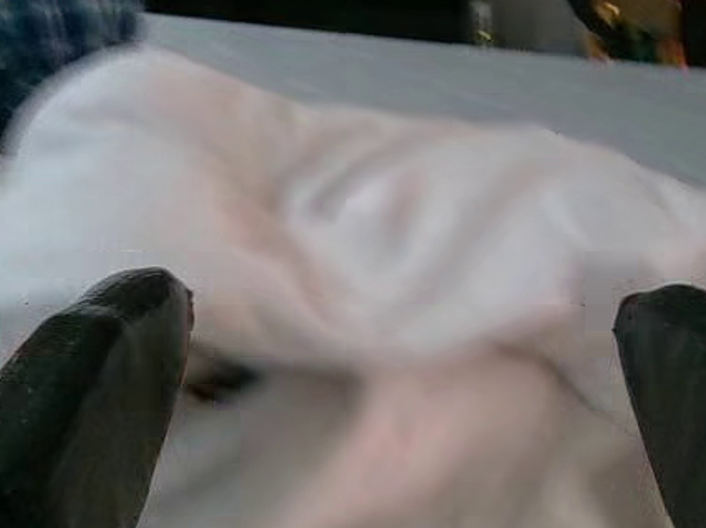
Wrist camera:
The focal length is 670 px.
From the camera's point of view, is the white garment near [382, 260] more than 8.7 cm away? Yes
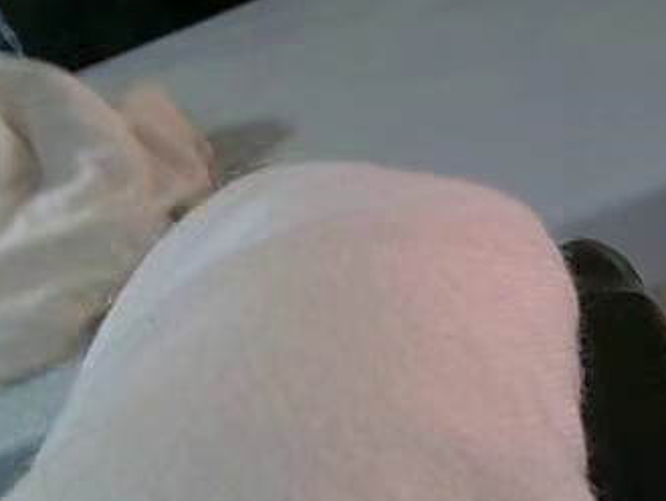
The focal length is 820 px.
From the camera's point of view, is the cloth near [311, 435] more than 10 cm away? No
